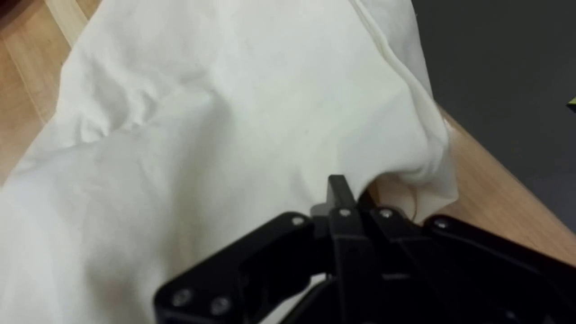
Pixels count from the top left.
Which has the larger distance to the camera, the surface at (124, 215) or the surface at (540, 114)? Answer in JSON.

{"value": "surface at (540, 114)"}

Estimate the camera's range to the surface at (359, 254). [mm] Answer in JSON.

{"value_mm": 95}

Is the camera closer to the surface at (204, 253) than to the surface at (451, 63)? Answer in JSON.

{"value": true}

How far back from the lens is the surface at (488, 222)? [mm] Answer in JSON.

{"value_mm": 208}

How much distance separates the camera from the surface at (489, 88)? [mm] Answer in JSON.

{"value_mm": 1180}

How far apart are the surface at (359, 254) and the surface at (488, 222) in real space, point to point? [mm] Answer in JSON.

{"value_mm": 156}

